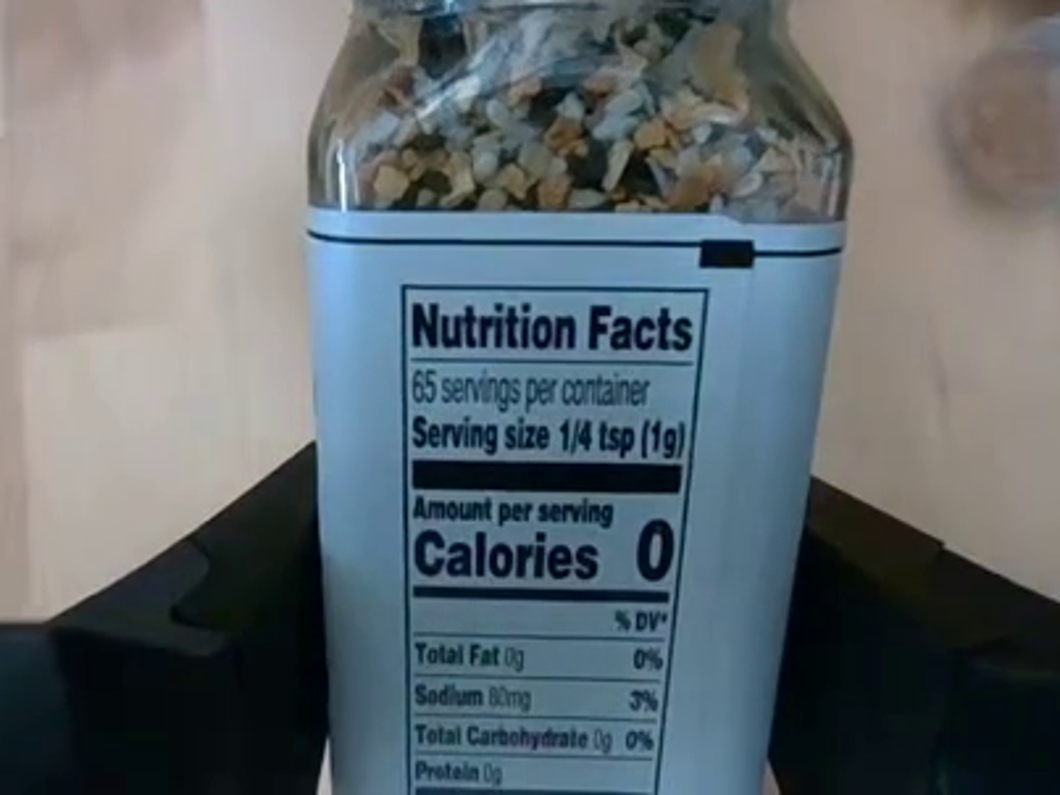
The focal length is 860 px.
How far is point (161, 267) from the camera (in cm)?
18.8
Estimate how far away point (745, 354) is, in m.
0.065
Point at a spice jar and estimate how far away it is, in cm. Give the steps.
Location: (582, 153)
Endpoints: (314, 321), (829, 321)
Span in the image = 829 - 314 = 515 px
True span ~ 4.1 cm
Distance from the camera = focal length * true span / span in the image = 860 * 4.1 / 515 = 6.8 cm
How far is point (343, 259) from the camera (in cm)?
6.6
